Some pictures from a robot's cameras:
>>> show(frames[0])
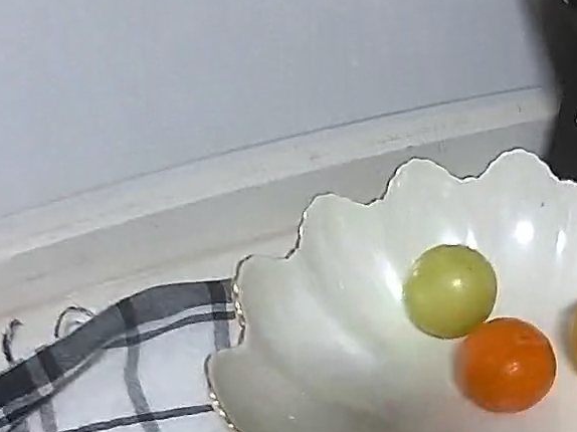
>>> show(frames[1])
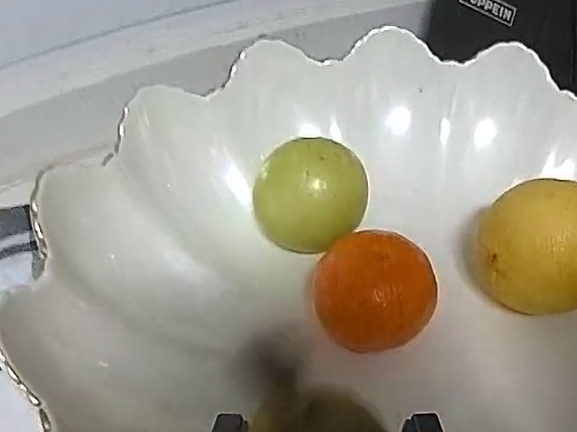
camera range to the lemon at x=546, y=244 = 21.3 centimetres.
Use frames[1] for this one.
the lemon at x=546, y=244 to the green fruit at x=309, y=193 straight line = 9.4 centimetres.
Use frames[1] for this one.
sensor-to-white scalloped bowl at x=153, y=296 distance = 23.2 centimetres.
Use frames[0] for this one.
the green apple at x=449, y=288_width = 4.8 centimetres.
